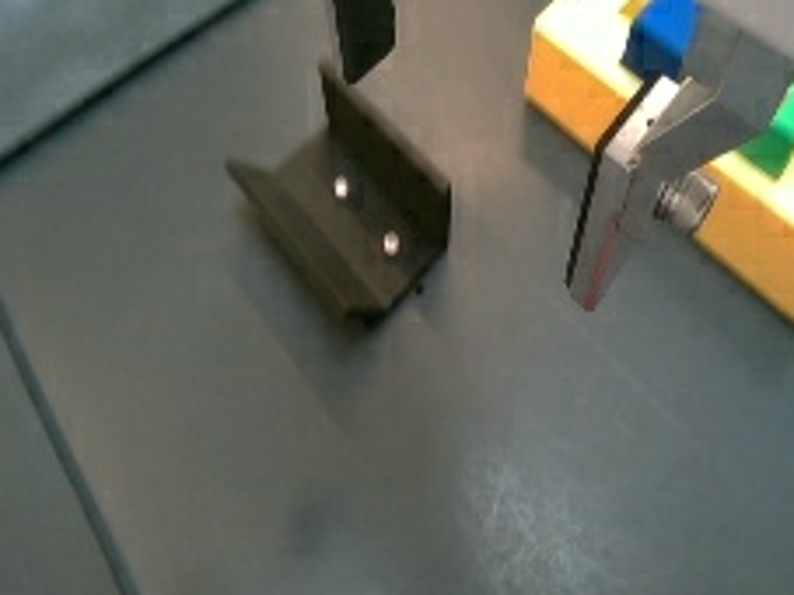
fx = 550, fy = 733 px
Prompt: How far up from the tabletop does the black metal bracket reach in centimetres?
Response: 4.4

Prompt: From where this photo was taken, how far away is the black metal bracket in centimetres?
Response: 36.9

